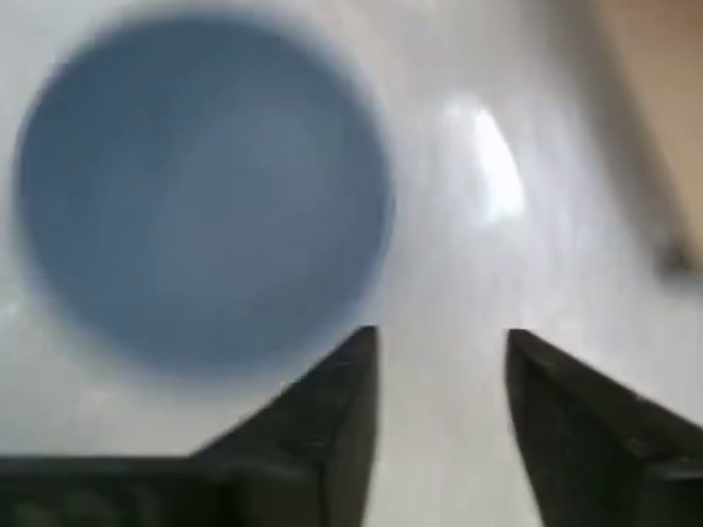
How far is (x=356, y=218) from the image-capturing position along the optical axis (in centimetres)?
28.5

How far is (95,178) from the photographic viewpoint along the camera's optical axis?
270mm

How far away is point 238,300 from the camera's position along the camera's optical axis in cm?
28.4

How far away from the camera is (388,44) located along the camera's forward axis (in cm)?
28.6

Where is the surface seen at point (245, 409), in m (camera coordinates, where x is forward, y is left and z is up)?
(0.302, 0.058, -0.081)

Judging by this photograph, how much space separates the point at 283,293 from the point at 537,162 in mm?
150

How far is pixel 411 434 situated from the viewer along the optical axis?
0.289 meters

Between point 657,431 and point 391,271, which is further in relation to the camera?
point 391,271

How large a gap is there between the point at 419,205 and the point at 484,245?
0.132 feet

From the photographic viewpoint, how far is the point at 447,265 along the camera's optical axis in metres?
0.284

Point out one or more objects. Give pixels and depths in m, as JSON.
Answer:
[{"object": "bowl", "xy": [203, 190], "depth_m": 0.287}]

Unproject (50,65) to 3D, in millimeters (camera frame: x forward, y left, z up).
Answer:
(314, 169, 112)

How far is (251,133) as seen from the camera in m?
0.290

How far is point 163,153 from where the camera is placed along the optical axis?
281 millimetres

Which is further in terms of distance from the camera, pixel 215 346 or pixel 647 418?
pixel 215 346

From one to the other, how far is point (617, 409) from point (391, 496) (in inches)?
9.79

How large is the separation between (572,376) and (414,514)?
24.2 cm

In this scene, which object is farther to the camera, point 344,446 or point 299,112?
point 299,112
